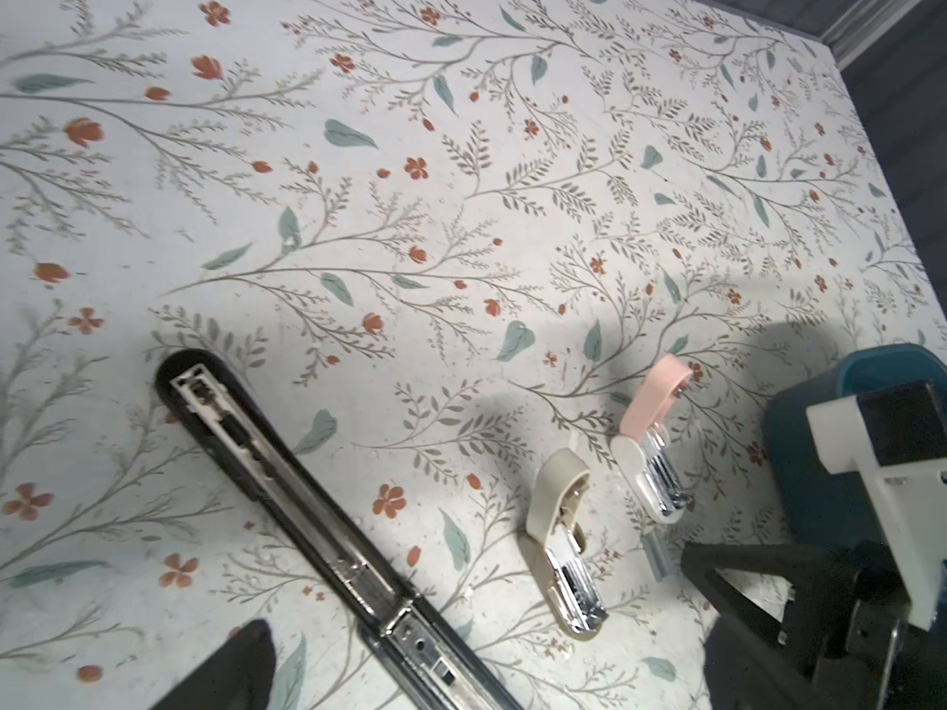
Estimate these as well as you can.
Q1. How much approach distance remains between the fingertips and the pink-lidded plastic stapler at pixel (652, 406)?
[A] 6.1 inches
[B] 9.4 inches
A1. A

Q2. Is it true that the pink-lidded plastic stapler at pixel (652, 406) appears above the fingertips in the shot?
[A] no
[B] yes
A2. B

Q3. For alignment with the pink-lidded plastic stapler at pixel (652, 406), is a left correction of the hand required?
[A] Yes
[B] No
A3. B

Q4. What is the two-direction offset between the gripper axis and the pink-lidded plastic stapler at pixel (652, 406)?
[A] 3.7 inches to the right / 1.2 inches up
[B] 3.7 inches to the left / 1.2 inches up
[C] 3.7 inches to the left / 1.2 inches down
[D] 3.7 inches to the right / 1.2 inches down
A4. D

